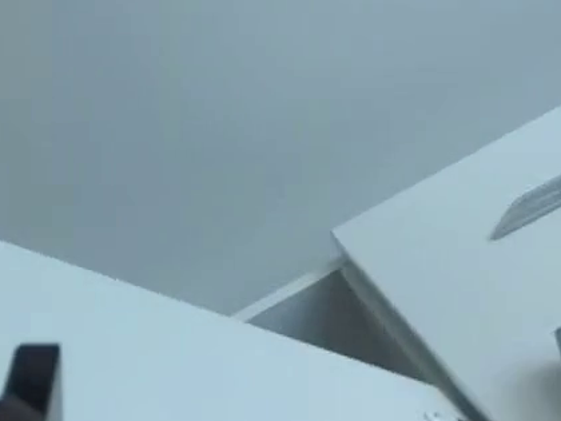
Operator: i need the depth for the round white table near [31, 11]
Answer in inches. Just the number.
Robot: 16.4
Operator: Can you estimate how far the surface at [346, 165] is from the round white table near [31, 11] (inches)? Just the number.
Robot: 6.6
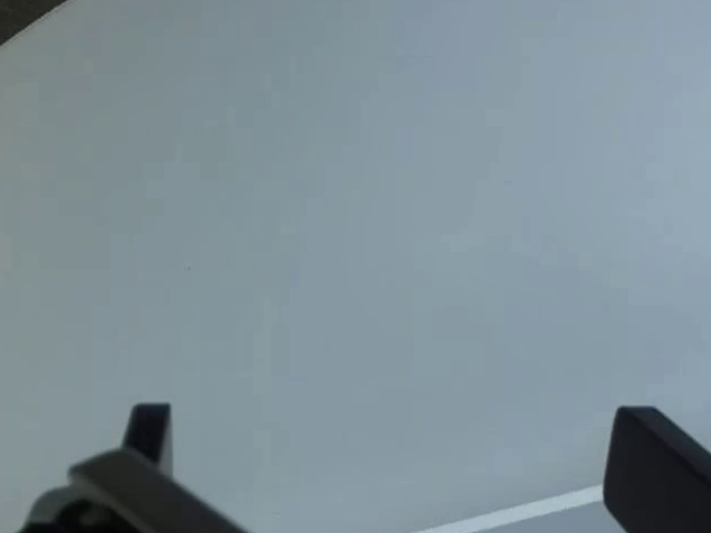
Operator: i need the depth for the round white table near [190, 246]
Answer in inches. Just the number.
Robot: 15.2
Operator: Can you estimate how far the surface at [357, 509] is from the round white table near [190, 246] (inches)? Just the number.
Robot: 7.1
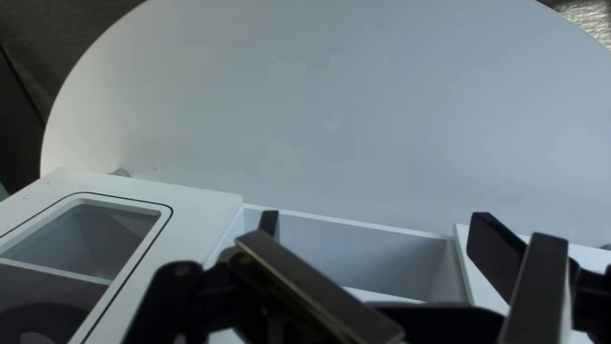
Operator: i need the depth for the round white table near [326, 94]
Answer in inches. Just the number.
Robot: 16.6
Operator: Can you estimate how far the surface at [429, 277] is from the round white table near [326, 94] (inches)? Just the number.
Robot: 10.0
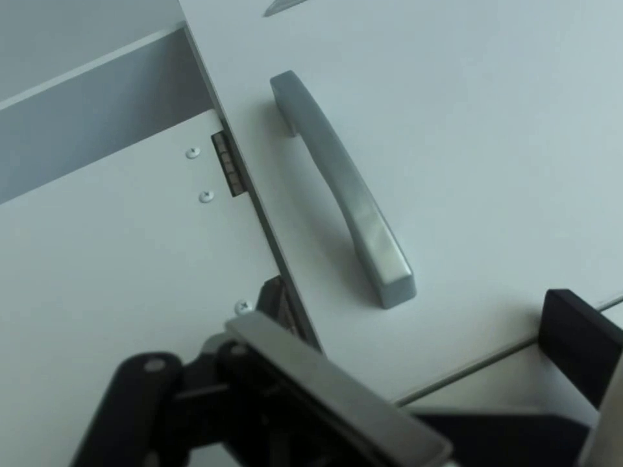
Operator: i need the depth for the curved grey handle near [348, 188]
Answer in inches. Just the number.
Robot: 6.7
Operator: Can you estimate how far the curved grey handle near [348, 188] is from the surface at [206, 187] (inches)? Just the number.
Robot: 3.6
